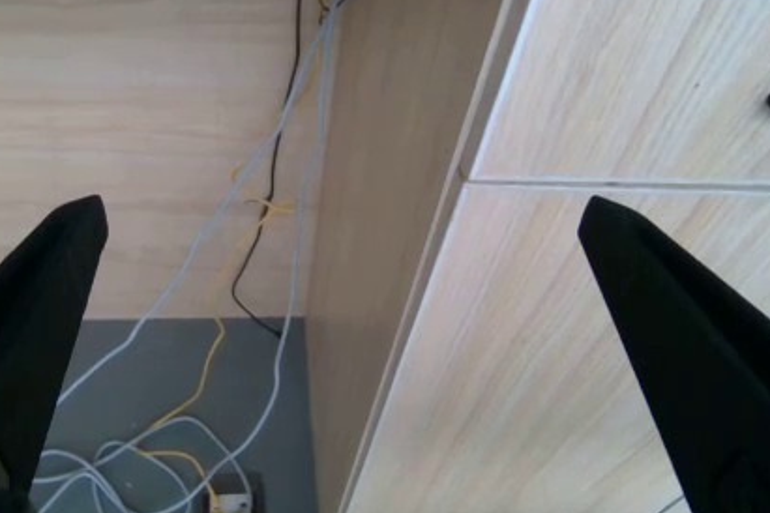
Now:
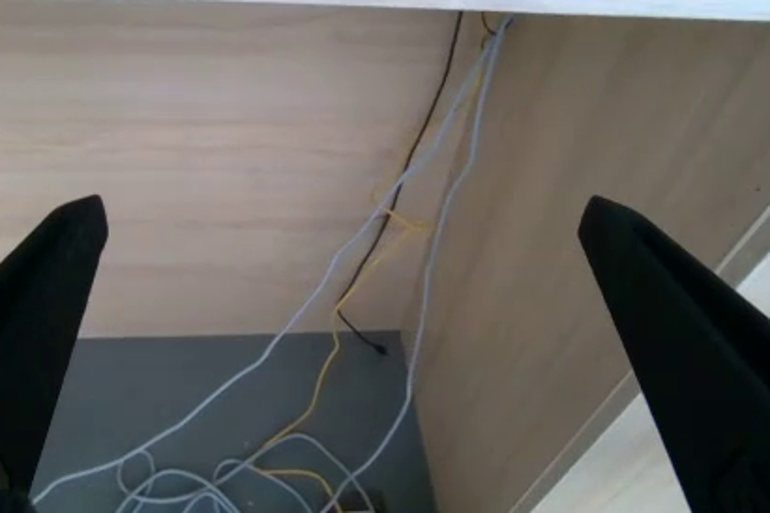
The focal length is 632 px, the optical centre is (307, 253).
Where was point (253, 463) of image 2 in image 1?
[136, 445]
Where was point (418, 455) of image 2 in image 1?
[304, 441]
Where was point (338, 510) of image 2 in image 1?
[211, 491]
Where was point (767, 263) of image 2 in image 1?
[450, 225]
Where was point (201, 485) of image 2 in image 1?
[80, 466]
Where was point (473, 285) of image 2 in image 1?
[331, 267]
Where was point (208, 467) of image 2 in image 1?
[91, 448]
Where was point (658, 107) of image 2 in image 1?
[410, 74]
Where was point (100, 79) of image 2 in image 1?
out of view
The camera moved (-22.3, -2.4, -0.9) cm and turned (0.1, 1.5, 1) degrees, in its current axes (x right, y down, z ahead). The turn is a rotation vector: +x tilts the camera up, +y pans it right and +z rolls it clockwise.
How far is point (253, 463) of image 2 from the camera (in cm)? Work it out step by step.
Same point in image 1: (136, 445)
Lens distortion: small
Corrected for the turn = (136, 445) rotated by (-0.1, -1.5, -1) degrees = (121, 451)
Disparity in x = 121 - 253 = -132 px
Pixels from centre = 121 - 307 = -186 px
Depth = (focal length * move right - pixels from centre * move ahead) / disparity = (632 * (-22.3) - (-186) * (-0.9)) / (-132) = (-14093.6 - 167.4) / (-132) = -14261 / (-132) = 108.0 cm
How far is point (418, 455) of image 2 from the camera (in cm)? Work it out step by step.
Same point in image 1: (304, 441)
Lens distortion: small
Corrected for the turn = (304, 441) rotated by (-0.1, -1.5, -1) degrees = (291, 442)
Disparity in x = 291 - 418 = -127 px
Pixels from centre = 291 - 307 = -16 px
Depth = (focal length * move right - pixels from centre * move ahead) / disparity = (632 * (-22.3) - (-16) * (-0.9)) / (-127) = (-14093.6 - 14.4) / (-127) = -14108 / (-127) = 111.1 cm
